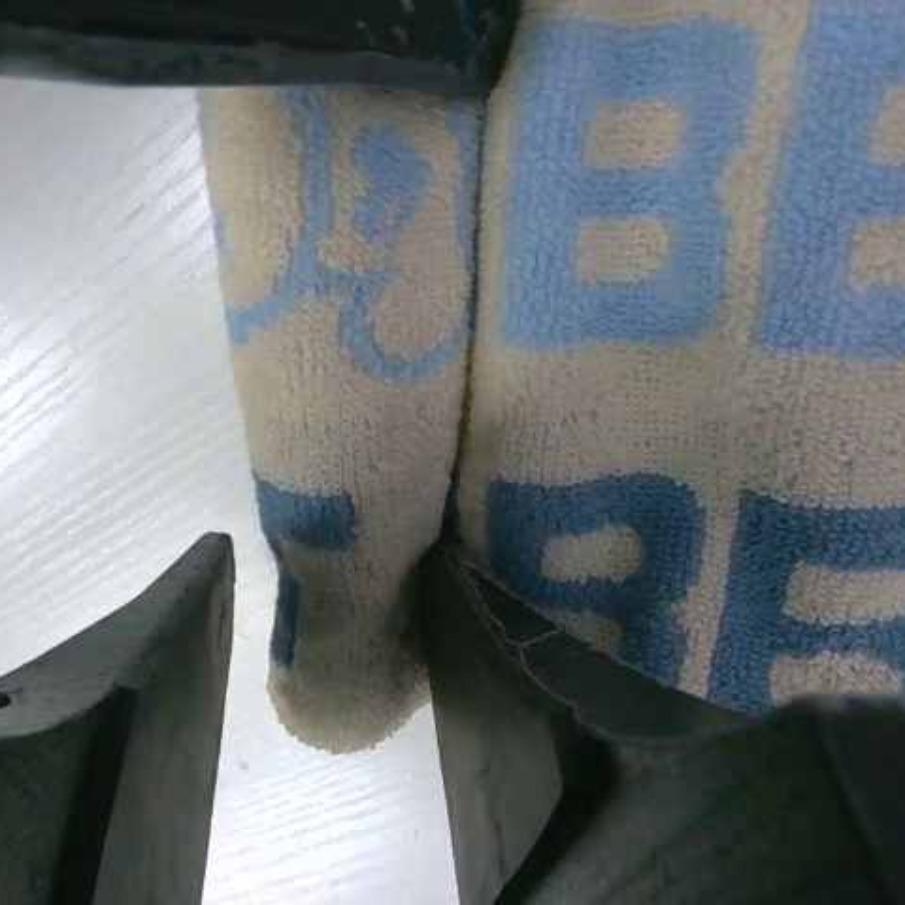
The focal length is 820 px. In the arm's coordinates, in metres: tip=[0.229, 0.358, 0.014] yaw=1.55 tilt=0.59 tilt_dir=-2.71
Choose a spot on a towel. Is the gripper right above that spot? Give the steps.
Towel: at (687, 312)
Spot straight below the gripper: (326, 547)
Offset right in the image ≈ 0.054 m
Offset up in the image ≈ 0.048 m
Image right, in the arm's axes = (cos(yaw), sin(yaw)) = (cos(1.55), sin(1.55)) = (0.021, 1.000)
Image up, in the arm's axes = (-sin(yaw), cos(yaw)) = (-1.000, 0.021)
Move = offset right × image right + offset up × image up = 0.054 × (0.021, 1.000) + 0.048 × (-1.000, 0.021) = (-0.047, 0.055) m
Goal = tip + move = (0.229, 0.358) + (-0.047, 0.055) = (0.182, 0.413) m
Length of the move = √((-0.047)² + 0.055²) = 0.072 m
Lined up (within 0.02 m)? 0.072 ≥ 0.02, so no
